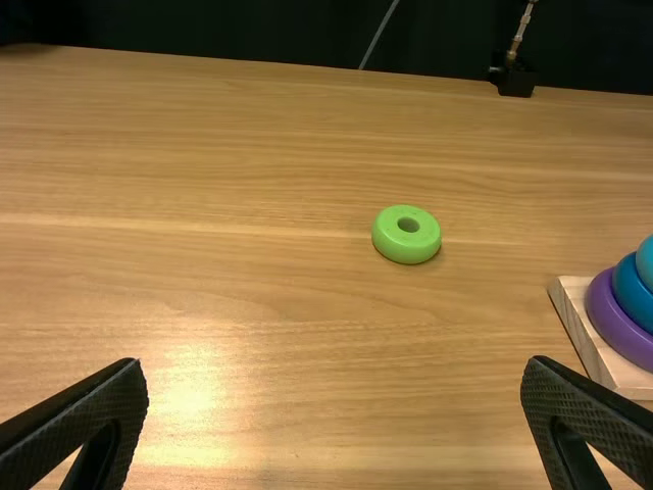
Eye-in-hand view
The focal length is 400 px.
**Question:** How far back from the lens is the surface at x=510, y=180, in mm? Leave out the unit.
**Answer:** 394

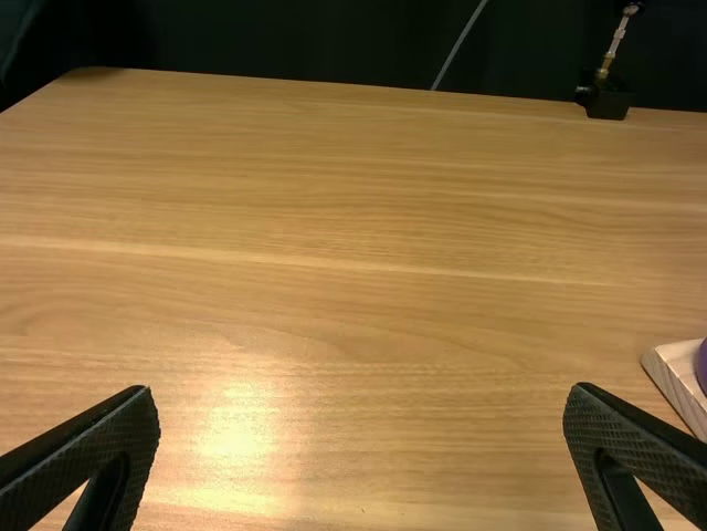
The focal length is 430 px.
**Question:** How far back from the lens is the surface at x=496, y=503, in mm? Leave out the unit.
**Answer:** 198

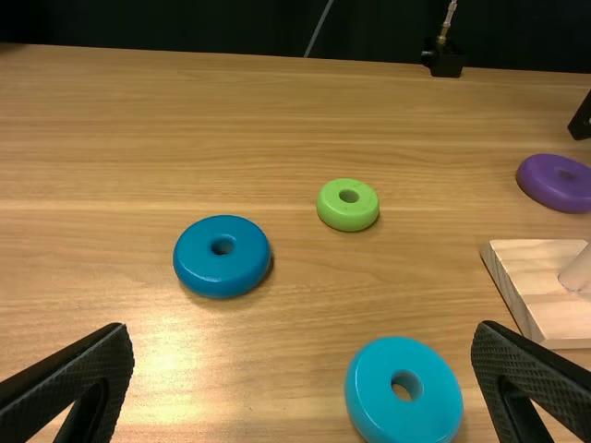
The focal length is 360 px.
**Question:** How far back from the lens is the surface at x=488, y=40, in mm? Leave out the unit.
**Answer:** 646

